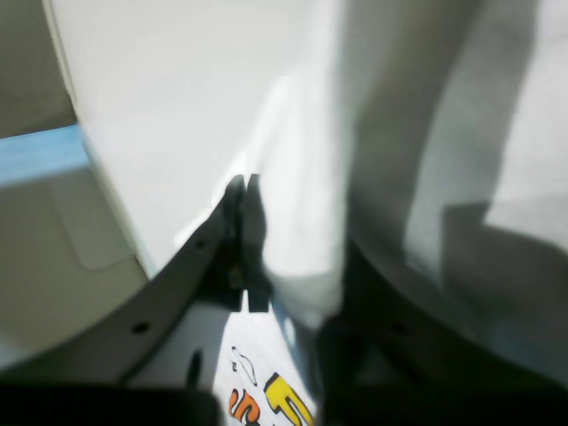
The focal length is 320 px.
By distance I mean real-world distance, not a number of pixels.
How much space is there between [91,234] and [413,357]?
2.165ft

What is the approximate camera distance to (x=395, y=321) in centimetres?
6.4

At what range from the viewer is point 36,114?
0.562 meters

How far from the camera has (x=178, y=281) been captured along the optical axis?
0.237ft

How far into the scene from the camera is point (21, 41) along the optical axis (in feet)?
1.520

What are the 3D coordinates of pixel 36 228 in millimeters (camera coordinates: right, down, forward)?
(-429, 26, 564)

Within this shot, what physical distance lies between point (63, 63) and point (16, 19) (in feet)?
0.283

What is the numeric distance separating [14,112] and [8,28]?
145 millimetres

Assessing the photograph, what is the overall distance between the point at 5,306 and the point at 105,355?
638 millimetres

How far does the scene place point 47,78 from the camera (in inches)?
20.64

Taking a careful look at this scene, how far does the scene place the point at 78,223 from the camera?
591 mm

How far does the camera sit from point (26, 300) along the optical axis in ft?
1.746

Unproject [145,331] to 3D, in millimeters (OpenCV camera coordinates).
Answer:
(-26, 22, 61)

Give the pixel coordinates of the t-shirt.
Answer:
[560,119]

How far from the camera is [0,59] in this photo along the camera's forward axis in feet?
1.536
